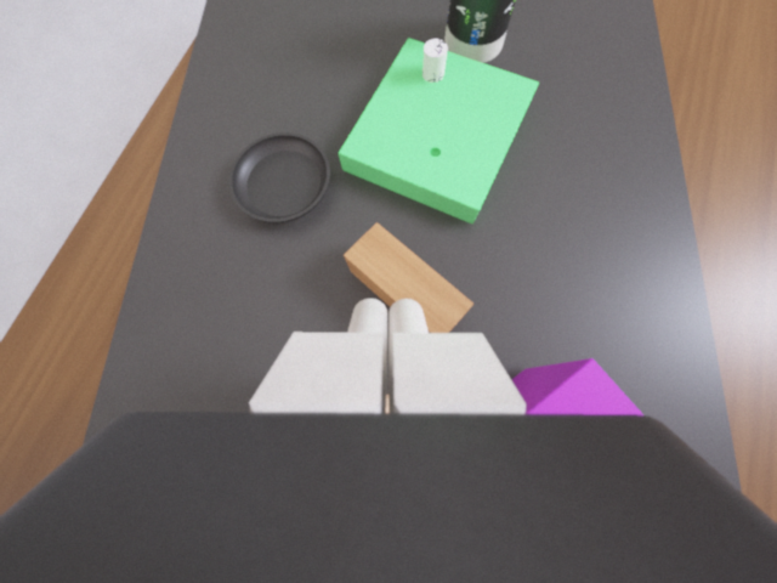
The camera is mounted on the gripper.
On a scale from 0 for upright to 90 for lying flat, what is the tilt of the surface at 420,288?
About 90°.
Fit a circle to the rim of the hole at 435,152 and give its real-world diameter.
About 0.7 cm.
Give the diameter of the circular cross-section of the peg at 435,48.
About 1.5 cm.
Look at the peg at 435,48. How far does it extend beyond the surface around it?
About 2.0 cm.
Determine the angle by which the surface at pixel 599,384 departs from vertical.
About 90°.
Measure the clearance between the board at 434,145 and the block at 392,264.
About 3.9 cm.
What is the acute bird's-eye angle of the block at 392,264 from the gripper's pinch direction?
About 43°.
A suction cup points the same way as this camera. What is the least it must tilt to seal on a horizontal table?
About 16°.
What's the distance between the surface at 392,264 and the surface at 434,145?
About 9.2 cm.
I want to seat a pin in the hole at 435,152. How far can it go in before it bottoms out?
About 0.4 cm.
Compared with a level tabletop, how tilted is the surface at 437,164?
About 0°.
